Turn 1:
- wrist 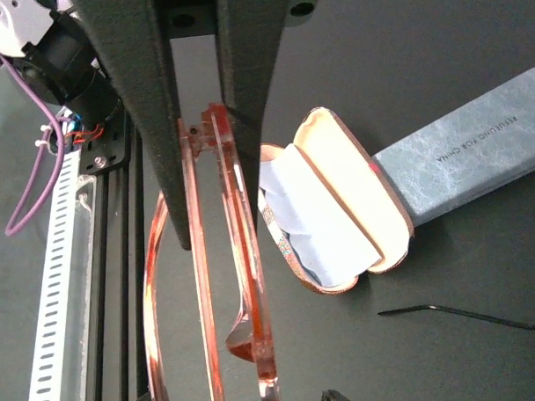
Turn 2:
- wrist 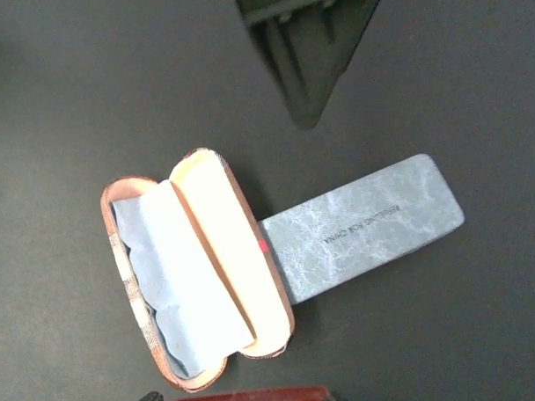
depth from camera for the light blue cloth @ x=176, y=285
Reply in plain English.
The distance between the camera and the light blue cloth @ x=176, y=285 comes out to 10.9 inches.
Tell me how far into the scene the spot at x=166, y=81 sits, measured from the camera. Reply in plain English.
The spot at x=166, y=81 lies at roughly 13.6 inches from the camera.
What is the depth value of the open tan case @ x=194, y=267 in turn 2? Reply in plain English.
The open tan case @ x=194, y=267 in turn 2 lies at roughly 11.1 inches from the camera.
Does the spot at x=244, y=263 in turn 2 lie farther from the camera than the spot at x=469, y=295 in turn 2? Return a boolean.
false
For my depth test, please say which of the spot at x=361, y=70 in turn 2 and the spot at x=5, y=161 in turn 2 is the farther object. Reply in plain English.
Of the pair the spot at x=361, y=70 in turn 2 and the spot at x=5, y=161 in turn 2, the one farther out is the spot at x=361, y=70 in turn 2.
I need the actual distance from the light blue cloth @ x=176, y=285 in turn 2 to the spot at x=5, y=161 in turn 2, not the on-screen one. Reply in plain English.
In the real scene, the light blue cloth @ x=176, y=285 in turn 2 and the spot at x=5, y=161 in turn 2 are separated by 7.3 inches, point to point.
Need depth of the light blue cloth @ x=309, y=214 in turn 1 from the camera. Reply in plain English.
The camera is separated from the light blue cloth @ x=309, y=214 in turn 1 by 13.5 inches.
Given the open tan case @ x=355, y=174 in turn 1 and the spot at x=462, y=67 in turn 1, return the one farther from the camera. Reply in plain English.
Between the open tan case @ x=355, y=174 in turn 1 and the spot at x=462, y=67 in turn 1, the object deeper in the scene is the spot at x=462, y=67 in turn 1.
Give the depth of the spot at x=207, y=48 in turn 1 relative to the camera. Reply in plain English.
Seen from the camera, the spot at x=207, y=48 in turn 1 lies at a depth of 20.0 inches.
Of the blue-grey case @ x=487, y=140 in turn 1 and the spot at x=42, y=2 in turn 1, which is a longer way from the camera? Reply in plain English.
As for the blue-grey case @ x=487, y=140 in turn 1 and the spot at x=42, y=2 in turn 1, the farther away is the spot at x=42, y=2 in turn 1.
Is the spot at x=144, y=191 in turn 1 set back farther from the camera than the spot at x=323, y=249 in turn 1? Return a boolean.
true
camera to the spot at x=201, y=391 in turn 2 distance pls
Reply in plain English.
The camera sees the spot at x=201, y=391 in turn 2 at a depth of 10.9 inches.
